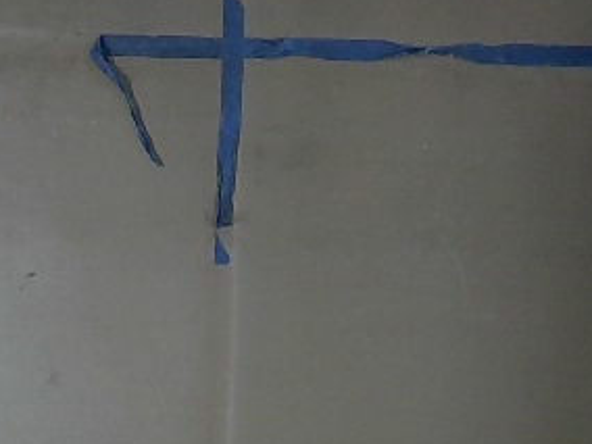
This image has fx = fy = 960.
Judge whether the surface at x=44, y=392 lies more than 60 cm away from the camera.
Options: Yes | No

No

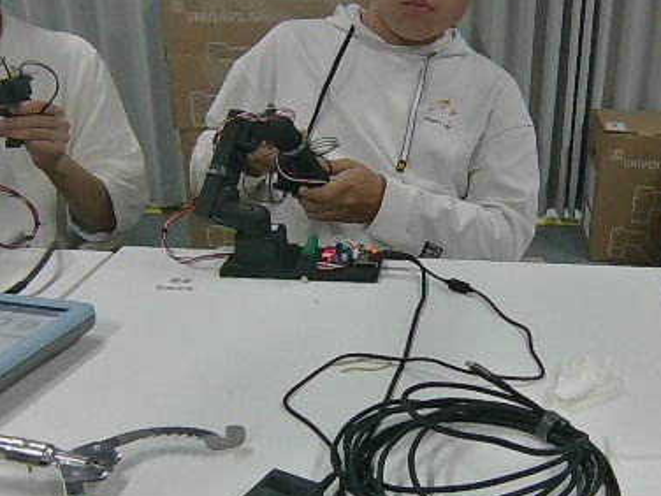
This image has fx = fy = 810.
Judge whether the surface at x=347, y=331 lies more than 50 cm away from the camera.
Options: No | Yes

Yes

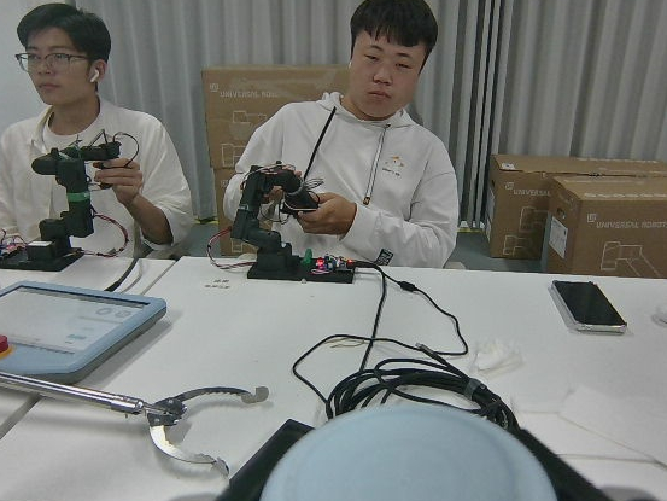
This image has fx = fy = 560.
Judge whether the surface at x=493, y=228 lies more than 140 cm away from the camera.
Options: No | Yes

Yes

